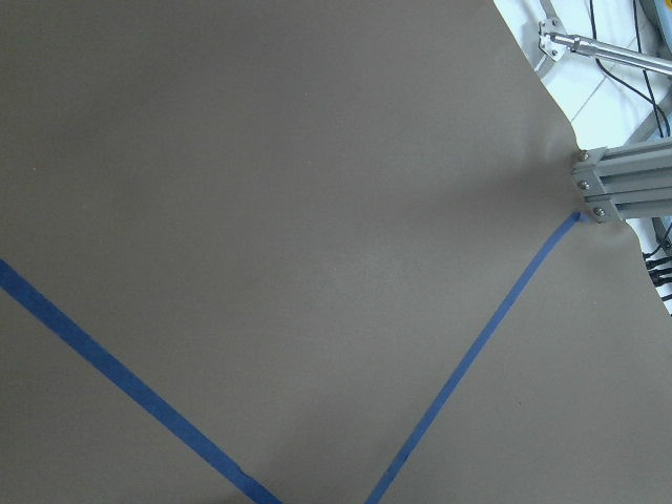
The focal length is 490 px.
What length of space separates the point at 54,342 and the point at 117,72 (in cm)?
15.1

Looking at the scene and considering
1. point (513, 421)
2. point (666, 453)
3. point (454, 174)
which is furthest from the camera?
point (666, 453)

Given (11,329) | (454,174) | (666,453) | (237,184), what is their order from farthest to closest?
(666,453) > (454,174) > (237,184) > (11,329)

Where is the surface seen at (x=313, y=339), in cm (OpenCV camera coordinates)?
(-1.5, 5.8, 32.8)

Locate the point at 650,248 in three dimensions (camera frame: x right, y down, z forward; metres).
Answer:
(0.434, -0.008, 0.671)

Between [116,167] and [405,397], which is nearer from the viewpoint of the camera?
[116,167]

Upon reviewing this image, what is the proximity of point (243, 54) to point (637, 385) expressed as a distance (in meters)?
0.492

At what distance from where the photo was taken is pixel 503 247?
16.17 inches

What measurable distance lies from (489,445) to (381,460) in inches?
4.21

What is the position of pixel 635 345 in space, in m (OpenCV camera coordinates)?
(0.307, 0.094, 0.498)

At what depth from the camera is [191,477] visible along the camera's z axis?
0.290 metres

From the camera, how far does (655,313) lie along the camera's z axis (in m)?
0.515

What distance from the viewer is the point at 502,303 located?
1.345 feet

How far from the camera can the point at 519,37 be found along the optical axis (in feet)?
1.813

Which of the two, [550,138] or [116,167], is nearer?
[116,167]

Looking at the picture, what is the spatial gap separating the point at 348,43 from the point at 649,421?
48.6 centimetres

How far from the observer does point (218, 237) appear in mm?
298

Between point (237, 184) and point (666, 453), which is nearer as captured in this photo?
point (237, 184)

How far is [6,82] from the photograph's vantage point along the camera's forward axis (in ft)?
0.810

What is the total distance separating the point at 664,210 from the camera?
416mm

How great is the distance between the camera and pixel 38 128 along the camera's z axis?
25.3cm

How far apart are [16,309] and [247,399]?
13.8cm

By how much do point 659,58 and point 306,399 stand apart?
704mm
